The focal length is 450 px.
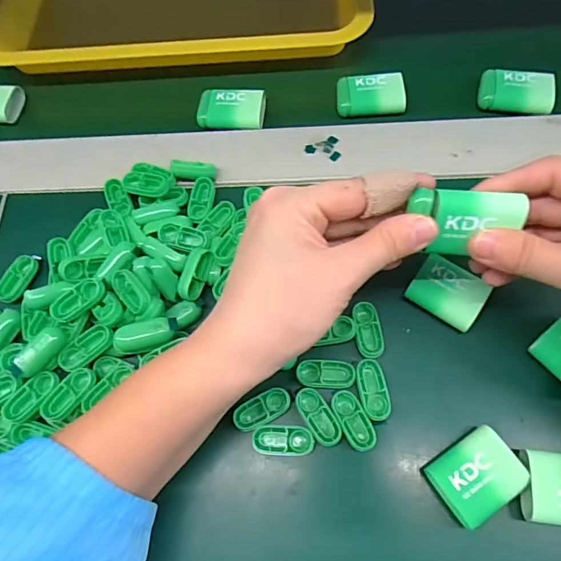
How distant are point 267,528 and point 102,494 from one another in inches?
3.96

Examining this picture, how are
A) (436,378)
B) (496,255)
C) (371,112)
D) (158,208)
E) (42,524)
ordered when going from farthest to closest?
(371,112), (158,208), (436,378), (496,255), (42,524)

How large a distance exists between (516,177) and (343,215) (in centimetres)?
8.3

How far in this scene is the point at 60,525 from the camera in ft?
0.585

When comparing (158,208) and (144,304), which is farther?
(158,208)

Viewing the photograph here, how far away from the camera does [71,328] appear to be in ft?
0.891

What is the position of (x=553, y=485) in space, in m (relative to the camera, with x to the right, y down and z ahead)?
(0.137, 0.103, 0.225)

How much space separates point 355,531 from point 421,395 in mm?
87

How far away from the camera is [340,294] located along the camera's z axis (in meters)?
0.200

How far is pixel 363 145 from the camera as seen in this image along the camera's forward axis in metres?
0.334

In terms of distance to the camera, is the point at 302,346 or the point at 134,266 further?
the point at 134,266

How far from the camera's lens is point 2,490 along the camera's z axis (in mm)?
180

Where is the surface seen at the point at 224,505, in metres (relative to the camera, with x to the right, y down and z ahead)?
(-0.031, 0.123, 0.245)

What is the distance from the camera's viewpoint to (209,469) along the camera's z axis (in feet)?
0.814

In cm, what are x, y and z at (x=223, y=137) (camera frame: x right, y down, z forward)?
(-4.5, -11.1, 35.0)

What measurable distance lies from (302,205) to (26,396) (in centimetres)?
19.6

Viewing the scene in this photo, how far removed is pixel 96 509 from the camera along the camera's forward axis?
0.608 feet

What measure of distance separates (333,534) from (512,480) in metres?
0.099

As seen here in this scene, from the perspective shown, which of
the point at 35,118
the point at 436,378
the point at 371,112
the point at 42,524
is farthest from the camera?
the point at 35,118

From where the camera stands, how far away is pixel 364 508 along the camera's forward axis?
0.256 m

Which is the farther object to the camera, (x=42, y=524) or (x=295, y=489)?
(x=295, y=489)

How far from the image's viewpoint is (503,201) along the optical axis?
21.0 cm
